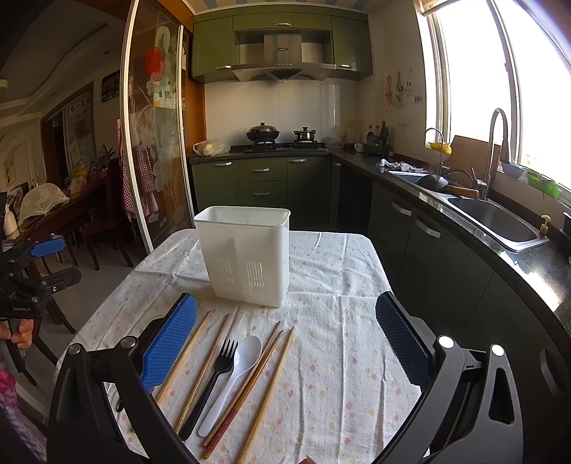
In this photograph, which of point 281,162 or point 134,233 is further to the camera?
point 134,233

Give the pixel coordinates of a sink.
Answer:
(496, 218)

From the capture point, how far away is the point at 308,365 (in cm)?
26.2

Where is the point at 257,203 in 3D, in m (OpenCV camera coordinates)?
(-0.247, -0.300, 2.039)

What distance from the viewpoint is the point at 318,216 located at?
213.6cm

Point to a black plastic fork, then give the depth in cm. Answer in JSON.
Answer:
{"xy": [218, 371], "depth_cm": 24.8}

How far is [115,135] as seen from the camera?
196.1 centimetres

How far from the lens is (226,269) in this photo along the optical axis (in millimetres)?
347

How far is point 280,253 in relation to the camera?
12.31 inches

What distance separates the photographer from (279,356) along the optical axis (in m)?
0.28

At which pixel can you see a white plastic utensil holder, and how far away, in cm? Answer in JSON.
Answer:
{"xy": [246, 253], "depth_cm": 32.0}

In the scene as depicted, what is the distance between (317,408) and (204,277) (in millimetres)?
341

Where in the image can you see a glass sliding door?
(157, 143)

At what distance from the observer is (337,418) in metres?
0.19

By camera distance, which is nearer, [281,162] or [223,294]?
[223,294]

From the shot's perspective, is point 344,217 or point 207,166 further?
point 207,166

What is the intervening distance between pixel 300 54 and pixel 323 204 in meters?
1.54

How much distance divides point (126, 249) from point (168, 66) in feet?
6.05

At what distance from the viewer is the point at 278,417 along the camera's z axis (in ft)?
0.64

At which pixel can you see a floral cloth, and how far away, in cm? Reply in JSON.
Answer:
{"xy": [339, 357], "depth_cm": 27.0}

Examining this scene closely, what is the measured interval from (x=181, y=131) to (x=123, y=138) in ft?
2.69

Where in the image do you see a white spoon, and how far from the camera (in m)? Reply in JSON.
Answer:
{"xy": [236, 371], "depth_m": 0.253}

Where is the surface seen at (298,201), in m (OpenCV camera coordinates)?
(0.141, -0.320, 2.048)
